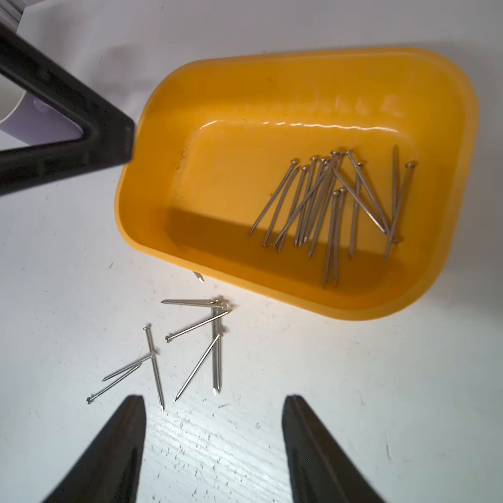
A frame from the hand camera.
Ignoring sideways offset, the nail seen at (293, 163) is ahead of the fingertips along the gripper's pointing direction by 0.196 m.
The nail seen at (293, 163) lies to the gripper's right.
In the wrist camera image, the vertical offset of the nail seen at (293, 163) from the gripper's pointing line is 0.039 m up.
